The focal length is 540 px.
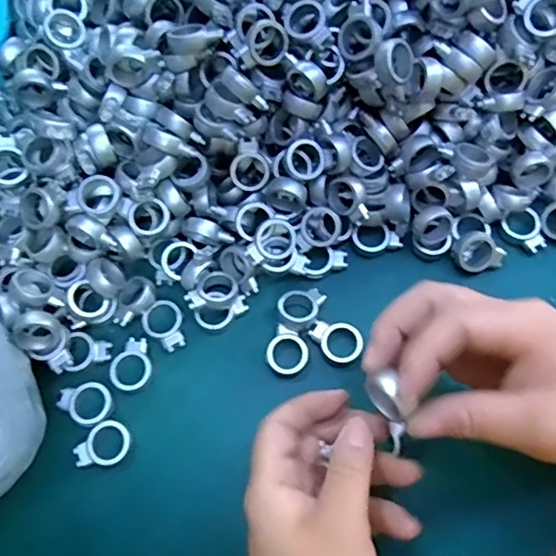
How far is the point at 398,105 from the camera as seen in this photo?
333mm

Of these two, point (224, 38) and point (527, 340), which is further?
point (224, 38)

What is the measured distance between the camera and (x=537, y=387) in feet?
0.756

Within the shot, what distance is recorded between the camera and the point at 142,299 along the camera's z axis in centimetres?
34.6

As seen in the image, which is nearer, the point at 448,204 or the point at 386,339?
the point at 386,339

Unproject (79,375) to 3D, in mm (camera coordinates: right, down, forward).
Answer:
(-126, 62, 338)

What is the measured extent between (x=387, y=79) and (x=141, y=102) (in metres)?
0.154

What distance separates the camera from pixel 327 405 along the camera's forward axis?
279 mm

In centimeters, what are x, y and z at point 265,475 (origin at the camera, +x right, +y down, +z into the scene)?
(-0.6, 9.3, 25.2)

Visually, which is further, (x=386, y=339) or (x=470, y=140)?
(x=470, y=140)

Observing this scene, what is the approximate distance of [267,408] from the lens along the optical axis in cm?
33.3

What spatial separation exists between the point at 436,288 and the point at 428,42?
173 millimetres

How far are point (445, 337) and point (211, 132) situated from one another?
0.193 metres

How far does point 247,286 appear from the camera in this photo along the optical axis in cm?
35.4

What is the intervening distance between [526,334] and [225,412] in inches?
7.26

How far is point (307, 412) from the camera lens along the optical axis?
277 millimetres

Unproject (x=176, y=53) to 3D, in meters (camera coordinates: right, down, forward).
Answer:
(-0.062, -0.138, 0.328)

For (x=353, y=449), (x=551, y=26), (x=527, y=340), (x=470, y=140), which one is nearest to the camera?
(x=527, y=340)

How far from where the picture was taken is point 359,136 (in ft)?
1.156

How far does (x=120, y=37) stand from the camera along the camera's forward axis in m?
0.329

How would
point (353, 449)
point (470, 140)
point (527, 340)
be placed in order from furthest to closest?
1. point (470, 140)
2. point (353, 449)
3. point (527, 340)

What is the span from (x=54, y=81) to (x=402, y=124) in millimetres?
229

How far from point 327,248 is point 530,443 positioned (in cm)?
17.4
